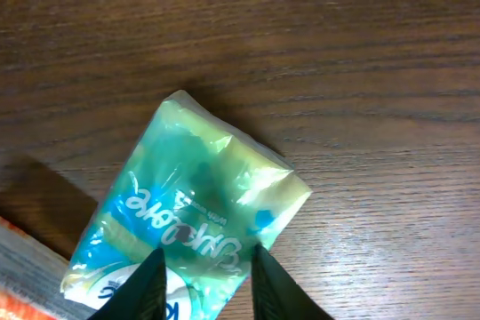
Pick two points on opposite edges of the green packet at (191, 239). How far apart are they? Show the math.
True size ≈ 5.1 cm
Opposite edges: (112, 186), (247, 277)
Apparent size = sqrt((247 - 112)^2 + (277 - 186)^2) = 163 px
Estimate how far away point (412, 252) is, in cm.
12.6
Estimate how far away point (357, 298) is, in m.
0.13
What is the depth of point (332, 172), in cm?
11.3
